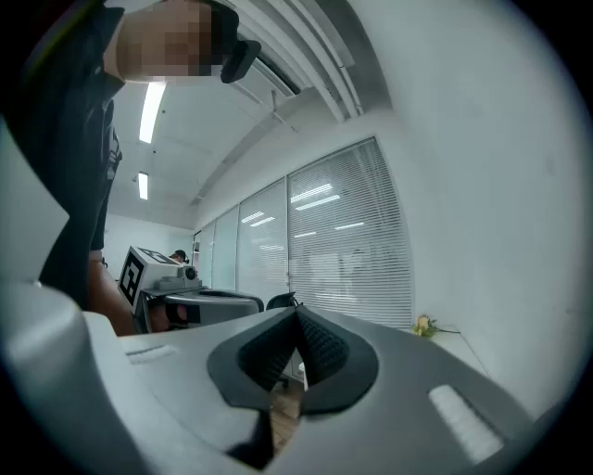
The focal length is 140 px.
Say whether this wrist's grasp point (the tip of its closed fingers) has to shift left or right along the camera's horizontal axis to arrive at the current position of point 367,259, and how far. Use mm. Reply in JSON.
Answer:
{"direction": "right", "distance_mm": 575}

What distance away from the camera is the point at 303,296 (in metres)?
1.333

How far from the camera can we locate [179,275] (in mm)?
158

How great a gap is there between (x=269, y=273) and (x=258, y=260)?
27.7cm

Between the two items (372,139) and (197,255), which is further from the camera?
(197,255)

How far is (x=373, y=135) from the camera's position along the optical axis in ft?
3.733

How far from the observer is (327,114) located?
60.76 inches

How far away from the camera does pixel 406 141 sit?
93.2 cm

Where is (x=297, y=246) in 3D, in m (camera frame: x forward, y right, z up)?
(1.489, 0.018, -0.116)

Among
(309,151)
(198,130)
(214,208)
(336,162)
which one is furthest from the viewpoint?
(214,208)

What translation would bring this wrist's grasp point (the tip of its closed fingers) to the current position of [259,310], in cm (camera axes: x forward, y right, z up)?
(2.8, -3.1, -2.6)

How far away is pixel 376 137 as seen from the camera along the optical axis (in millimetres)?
1118

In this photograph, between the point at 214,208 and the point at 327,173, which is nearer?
the point at 327,173

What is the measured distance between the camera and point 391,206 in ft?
3.240

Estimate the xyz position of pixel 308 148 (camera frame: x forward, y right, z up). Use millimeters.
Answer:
(1644, 154, 1123)

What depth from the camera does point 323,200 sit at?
139.2cm

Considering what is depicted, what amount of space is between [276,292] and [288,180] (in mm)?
1417

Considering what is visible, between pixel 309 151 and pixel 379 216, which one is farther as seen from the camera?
pixel 309 151

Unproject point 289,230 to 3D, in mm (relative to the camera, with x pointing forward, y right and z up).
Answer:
(1601, -77, 57)

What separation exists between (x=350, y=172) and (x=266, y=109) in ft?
5.770

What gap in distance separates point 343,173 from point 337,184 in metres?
0.132

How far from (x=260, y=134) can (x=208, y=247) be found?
2924mm

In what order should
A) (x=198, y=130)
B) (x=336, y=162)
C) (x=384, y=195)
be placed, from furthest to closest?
(x=198, y=130), (x=336, y=162), (x=384, y=195)

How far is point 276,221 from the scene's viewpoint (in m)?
1.772

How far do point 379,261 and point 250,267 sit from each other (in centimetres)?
164.9

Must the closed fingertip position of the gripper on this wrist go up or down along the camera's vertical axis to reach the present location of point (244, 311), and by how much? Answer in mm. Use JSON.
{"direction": "down", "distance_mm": 23}

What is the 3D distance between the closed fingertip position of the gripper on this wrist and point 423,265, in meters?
1.122
